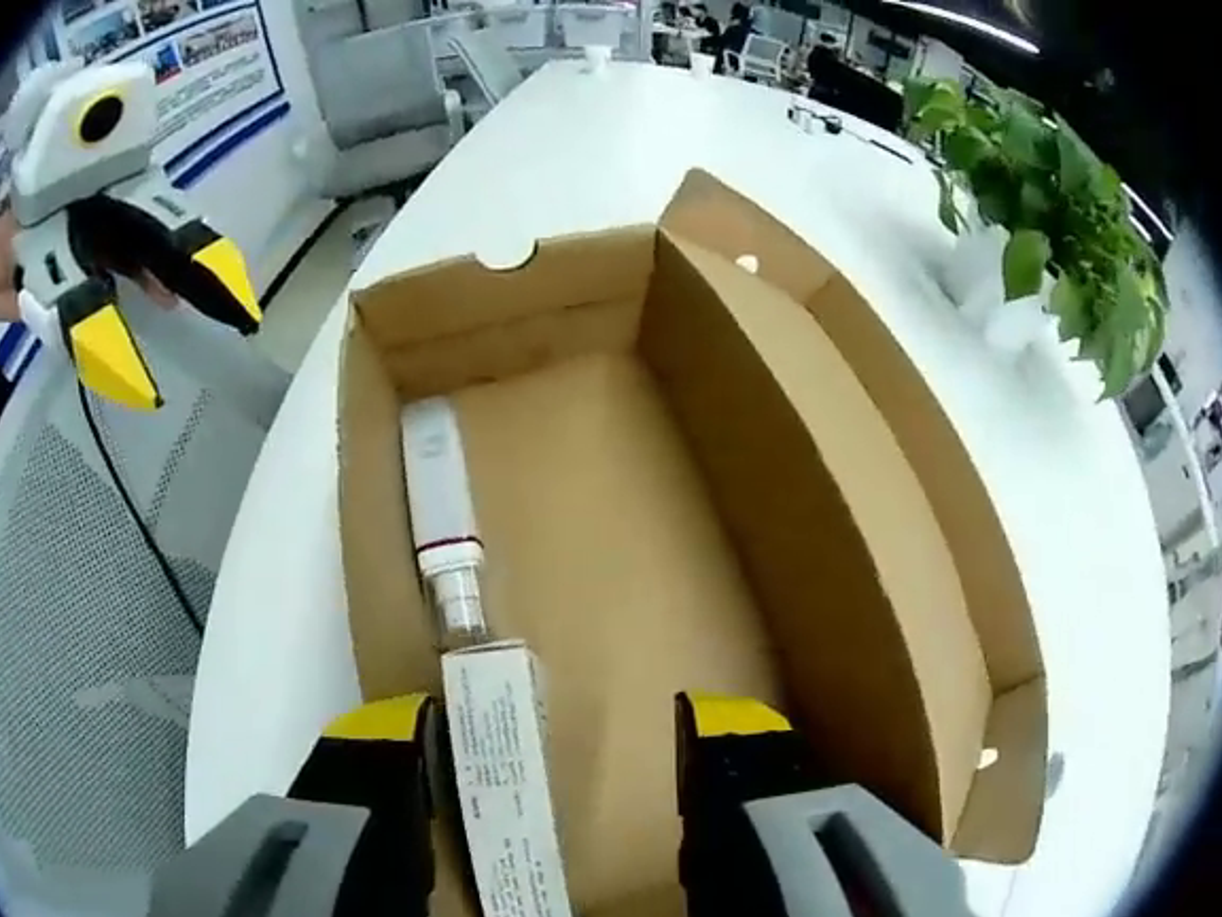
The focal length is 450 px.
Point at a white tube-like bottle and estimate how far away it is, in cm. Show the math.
Pixel: (450, 552)
Edge pixels: (413, 528), (473, 516)
Apparent span = √((473 − 413)² + (528 − 516)²) = 61 px
True span ≈ 2.7 cm
Depth = focal length × true span ÷ apparent span = 450 × 2.7 ÷ 61 = 19.9 cm
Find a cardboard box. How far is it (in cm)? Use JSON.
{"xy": [493, 684], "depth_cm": 12.6}
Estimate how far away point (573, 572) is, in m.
0.204
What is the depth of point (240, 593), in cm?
20.6
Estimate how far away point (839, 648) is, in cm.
13.3
